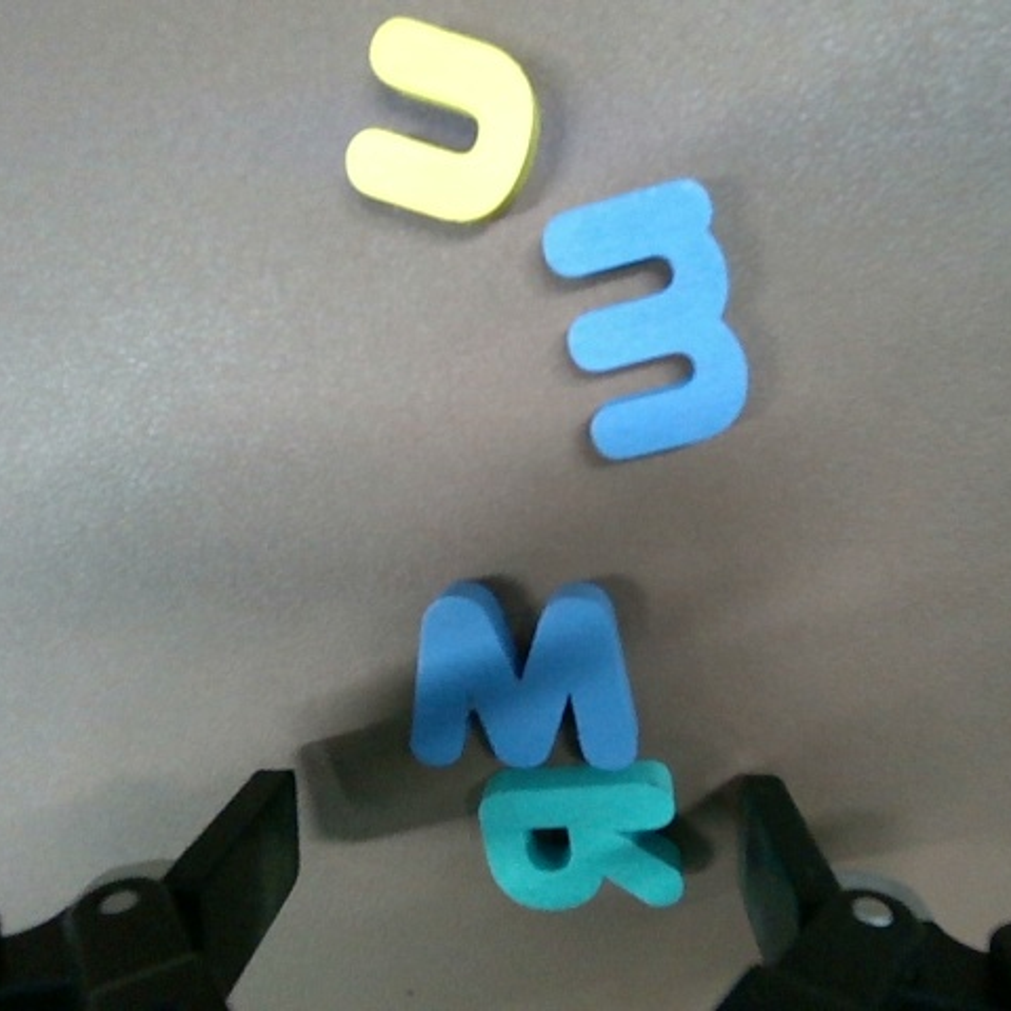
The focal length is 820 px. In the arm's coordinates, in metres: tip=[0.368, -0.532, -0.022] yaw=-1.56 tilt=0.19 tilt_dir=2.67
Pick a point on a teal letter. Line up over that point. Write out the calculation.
Teal letter: at (582, 835)
Where the gripper would land: (517, 823)
Error right in the picture ≈ 0.014 m
Error up in the picture ≈ 0.013 m
Picture right, in the arm's axes = (cos(yaw), sin(yaw)) = (cos(-1.56), sin(-1.56)) = (0.011, -1.000)
Picture up, in the arm's axes = (-sin(yaw), cos(yaw)) = (1.000, 0.011)
Move = error right × picture right + error up × picture up = 0.014 × (0.011, -1.000) + 0.013 × (1.000, 0.011) = (0.013, -0.014) m
Goal = tip + move = (0.368, -0.532) + (0.013, -0.014) = (0.381, -0.546) m
Length of the move = √(0.013² + (-0.014)²) = 0.019 m
Lined up before the move (within 0.02 m)? 0.019 < 0.02, so yes
